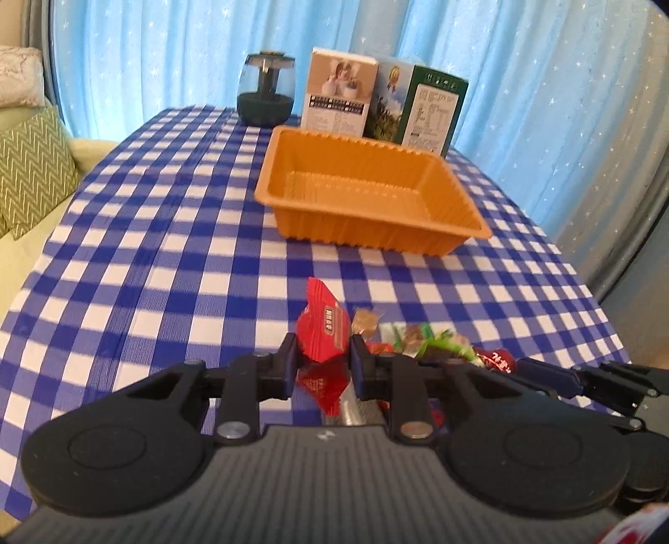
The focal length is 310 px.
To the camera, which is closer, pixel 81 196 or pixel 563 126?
pixel 81 196

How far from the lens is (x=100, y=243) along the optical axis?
293 mm

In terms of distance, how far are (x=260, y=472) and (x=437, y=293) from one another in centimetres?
32.1

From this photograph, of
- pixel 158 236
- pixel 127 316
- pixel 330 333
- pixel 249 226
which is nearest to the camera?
pixel 330 333

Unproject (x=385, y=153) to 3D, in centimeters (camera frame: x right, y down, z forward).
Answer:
(9.5, -17.5, 46.3)

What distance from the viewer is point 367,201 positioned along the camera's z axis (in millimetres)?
448

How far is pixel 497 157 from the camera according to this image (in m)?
0.869

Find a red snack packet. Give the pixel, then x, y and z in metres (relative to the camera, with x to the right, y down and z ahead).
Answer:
(324, 324), at (0.000, 0.027, 0.141)

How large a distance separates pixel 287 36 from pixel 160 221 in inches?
28.46

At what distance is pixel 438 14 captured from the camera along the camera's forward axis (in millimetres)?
621

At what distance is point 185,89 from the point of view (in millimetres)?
862

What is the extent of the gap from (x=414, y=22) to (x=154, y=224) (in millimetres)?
876

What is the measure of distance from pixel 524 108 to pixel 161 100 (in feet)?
3.976

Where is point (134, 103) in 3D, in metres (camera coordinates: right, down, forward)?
(-0.716, -0.604, 0.891)

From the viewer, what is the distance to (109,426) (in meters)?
0.051

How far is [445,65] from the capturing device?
69.6cm

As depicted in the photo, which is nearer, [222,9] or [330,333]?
[330,333]

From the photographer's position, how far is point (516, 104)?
2.416 ft
